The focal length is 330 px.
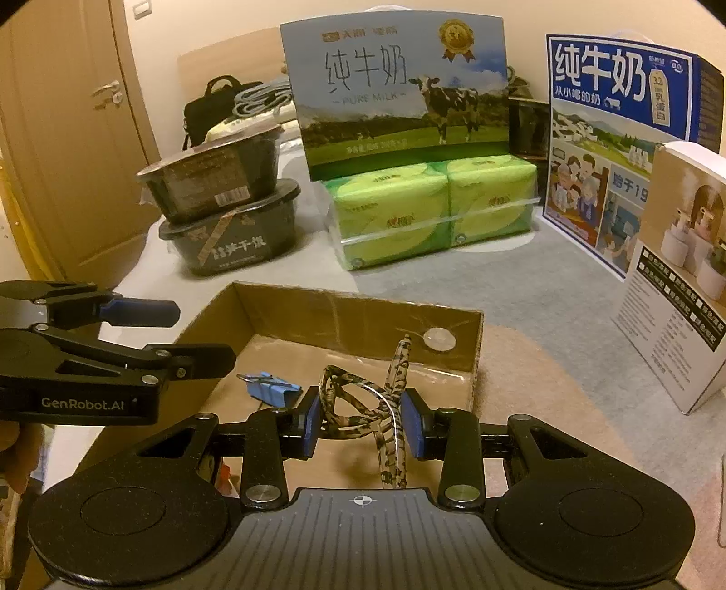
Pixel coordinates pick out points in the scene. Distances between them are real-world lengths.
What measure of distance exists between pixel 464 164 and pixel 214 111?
114.0cm

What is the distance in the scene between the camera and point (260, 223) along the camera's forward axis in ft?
1.325

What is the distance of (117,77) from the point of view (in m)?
0.919

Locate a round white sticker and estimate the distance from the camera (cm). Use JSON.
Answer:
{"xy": [438, 340], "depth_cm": 24.5}

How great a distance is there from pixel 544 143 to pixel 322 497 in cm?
51.1

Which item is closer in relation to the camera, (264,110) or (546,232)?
(546,232)

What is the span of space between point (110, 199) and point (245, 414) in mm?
1647

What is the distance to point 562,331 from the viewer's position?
274 millimetres

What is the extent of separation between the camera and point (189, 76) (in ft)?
3.323

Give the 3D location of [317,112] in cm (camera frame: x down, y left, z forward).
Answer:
(-22.2, 4.8, 32.6)

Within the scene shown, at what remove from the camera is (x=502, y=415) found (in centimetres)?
22.4

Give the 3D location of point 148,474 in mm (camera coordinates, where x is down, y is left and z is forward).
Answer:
(34, 44, 55)

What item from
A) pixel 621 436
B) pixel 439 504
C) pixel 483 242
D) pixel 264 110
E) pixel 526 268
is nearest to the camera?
pixel 439 504

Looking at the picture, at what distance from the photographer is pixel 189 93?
41.60 inches

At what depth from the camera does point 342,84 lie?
1.017ft

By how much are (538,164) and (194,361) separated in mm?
482

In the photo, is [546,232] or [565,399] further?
[546,232]

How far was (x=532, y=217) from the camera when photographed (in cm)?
43.7
